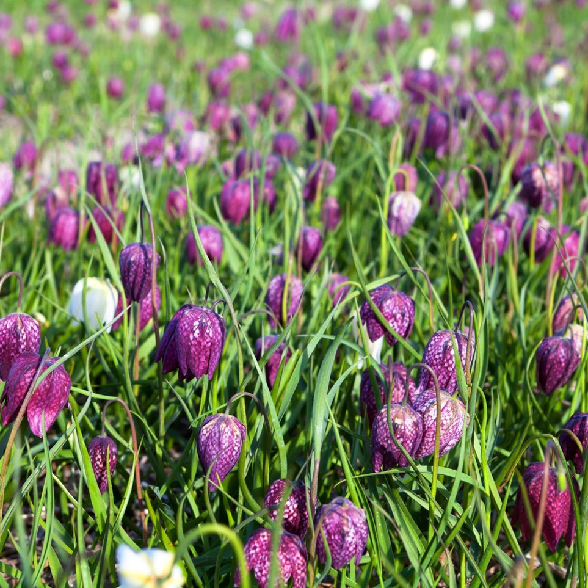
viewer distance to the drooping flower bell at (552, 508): 0.53 meters.
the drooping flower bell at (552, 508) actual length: 0.04 meters.
